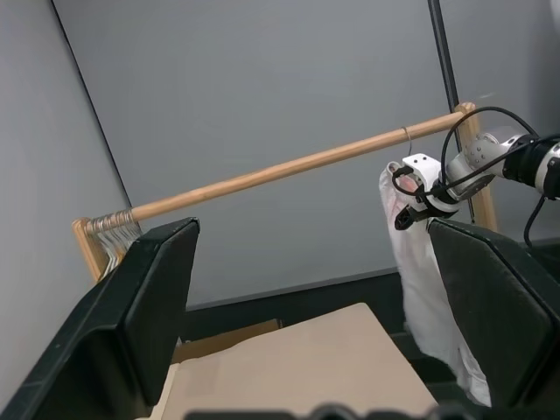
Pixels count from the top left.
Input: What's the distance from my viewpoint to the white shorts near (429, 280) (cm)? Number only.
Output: 57.7
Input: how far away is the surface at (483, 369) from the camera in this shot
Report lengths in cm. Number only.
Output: 8.1
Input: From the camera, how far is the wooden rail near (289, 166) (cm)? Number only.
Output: 65.6
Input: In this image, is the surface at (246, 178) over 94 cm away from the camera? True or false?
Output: false
